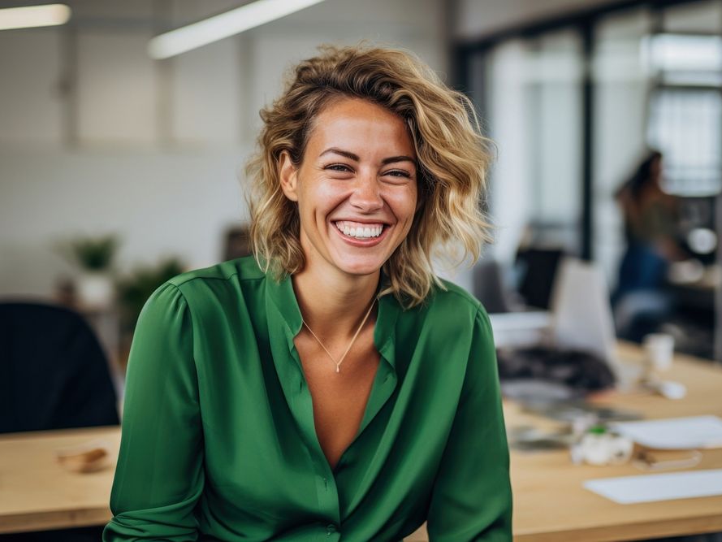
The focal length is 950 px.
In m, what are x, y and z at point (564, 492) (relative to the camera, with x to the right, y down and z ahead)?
(0.41, 0.45, 1.92)

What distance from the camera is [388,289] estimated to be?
1791 mm

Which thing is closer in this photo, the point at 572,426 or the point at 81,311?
the point at 572,426

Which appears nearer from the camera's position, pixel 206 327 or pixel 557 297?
pixel 206 327

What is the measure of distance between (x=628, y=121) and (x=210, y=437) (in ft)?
14.6

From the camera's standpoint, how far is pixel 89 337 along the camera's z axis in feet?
8.26

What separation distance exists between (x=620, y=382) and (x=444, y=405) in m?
1.38

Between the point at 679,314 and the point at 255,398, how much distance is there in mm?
3985

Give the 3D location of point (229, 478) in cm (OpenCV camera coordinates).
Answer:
(-22, 35, 161)

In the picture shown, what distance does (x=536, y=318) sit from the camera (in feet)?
11.4

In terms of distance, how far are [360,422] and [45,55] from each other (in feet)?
18.9

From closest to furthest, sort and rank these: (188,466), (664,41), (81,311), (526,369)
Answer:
(188,466) < (526,369) < (664,41) < (81,311)

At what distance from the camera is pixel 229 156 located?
23.7ft

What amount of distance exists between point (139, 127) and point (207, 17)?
1.85 meters

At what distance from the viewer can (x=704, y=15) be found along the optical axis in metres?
4.85

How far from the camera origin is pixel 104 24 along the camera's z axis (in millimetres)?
6828

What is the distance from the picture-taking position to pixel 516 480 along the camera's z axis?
2008 millimetres

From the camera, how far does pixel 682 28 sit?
16.5 ft

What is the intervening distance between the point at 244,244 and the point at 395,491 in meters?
3.28

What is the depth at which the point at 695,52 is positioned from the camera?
16.1 feet

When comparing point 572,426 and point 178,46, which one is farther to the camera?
point 178,46

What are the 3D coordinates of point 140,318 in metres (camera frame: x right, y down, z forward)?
(-0.36, 0.08, 1.57)

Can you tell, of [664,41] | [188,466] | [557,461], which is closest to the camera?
[188,466]
